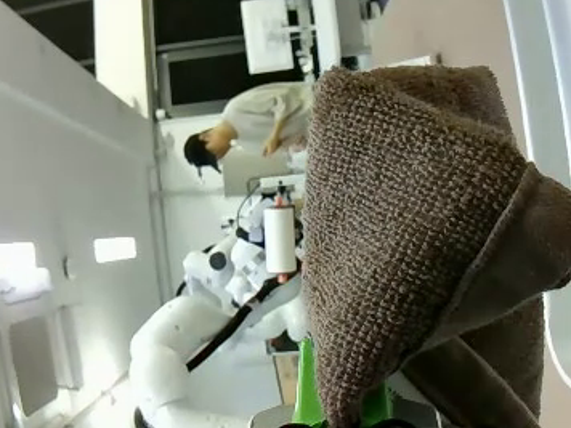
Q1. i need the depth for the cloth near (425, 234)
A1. 0.10 m.

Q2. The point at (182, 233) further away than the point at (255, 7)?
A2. Yes.

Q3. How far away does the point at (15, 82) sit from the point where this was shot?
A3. 3.19 m.

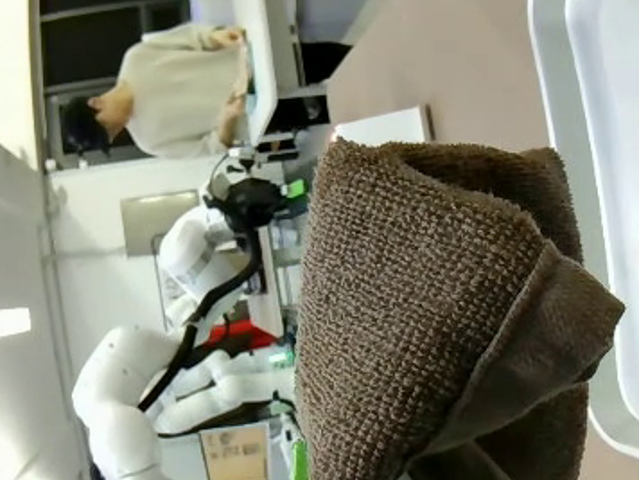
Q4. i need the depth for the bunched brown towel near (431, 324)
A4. 0.11 m.

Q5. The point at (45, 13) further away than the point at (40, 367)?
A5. Yes.

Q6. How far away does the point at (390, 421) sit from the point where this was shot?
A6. 0.11 m.

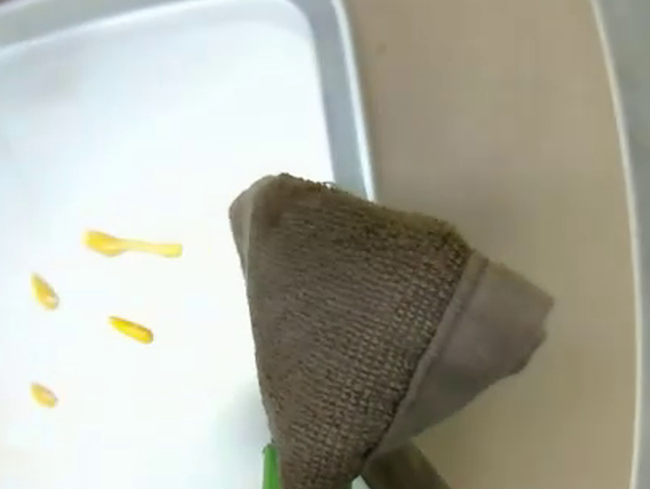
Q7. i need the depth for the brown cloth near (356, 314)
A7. 0.11 m.

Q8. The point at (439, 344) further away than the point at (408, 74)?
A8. No.

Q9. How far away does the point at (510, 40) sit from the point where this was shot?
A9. 0.29 m.

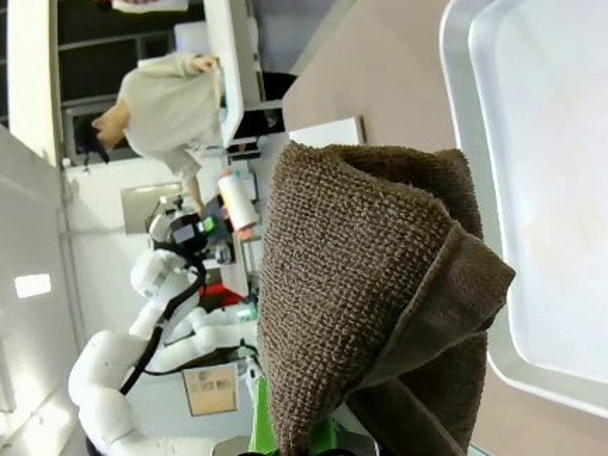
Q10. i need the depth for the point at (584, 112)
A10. 0.34 m.

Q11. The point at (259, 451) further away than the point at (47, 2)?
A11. No.

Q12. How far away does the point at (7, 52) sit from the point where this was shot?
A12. 5.01 m.

